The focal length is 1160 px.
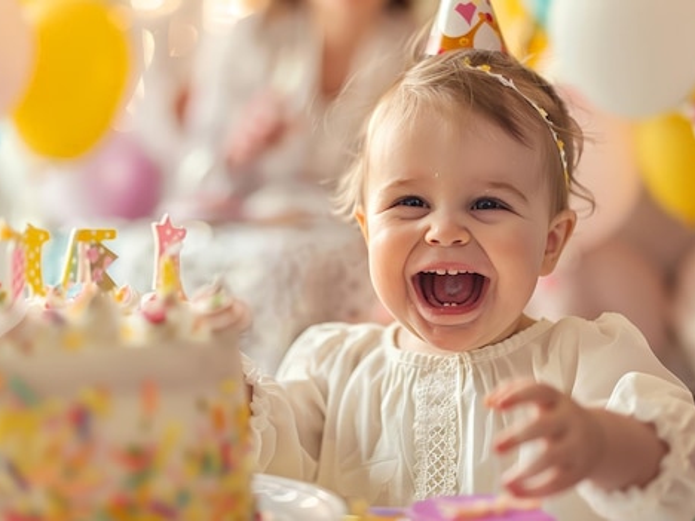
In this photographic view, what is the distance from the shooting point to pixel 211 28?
14.4 feet

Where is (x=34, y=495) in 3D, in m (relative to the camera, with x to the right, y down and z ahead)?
(-0.20, 0.15, 0.75)

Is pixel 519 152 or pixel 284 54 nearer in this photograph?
pixel 519 152

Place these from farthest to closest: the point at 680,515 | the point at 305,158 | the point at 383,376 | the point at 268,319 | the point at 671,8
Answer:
1. the point at 305,158
2. the point at 268,319
3. the point at 671,8
4. the point at 383,376
5. the point at 680,515

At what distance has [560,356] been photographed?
4.16 feet

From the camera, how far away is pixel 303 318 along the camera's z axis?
2.81m

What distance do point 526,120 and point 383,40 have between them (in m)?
2.14

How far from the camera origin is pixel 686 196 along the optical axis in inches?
102

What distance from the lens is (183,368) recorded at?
0.79 meters

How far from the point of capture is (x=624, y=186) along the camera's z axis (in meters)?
2.72

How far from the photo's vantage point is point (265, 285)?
2.83m

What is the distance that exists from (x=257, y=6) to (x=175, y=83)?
1.42 feet

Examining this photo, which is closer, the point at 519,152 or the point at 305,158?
the point at 519,152

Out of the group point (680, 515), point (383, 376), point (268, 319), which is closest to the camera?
point (680, 515)

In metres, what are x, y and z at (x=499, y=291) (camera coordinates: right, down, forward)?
(0.16, 0.03, 1.21)

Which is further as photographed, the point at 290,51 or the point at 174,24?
the point at 174,24

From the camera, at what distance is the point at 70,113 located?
8.94 ft

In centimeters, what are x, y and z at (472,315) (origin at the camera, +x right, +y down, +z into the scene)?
(13, 6, 122)

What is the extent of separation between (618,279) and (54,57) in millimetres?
1472

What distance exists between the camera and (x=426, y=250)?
1.20 meters

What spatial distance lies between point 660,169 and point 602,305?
1.49ft

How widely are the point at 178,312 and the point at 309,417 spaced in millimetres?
564

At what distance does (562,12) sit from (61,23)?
1.20 m
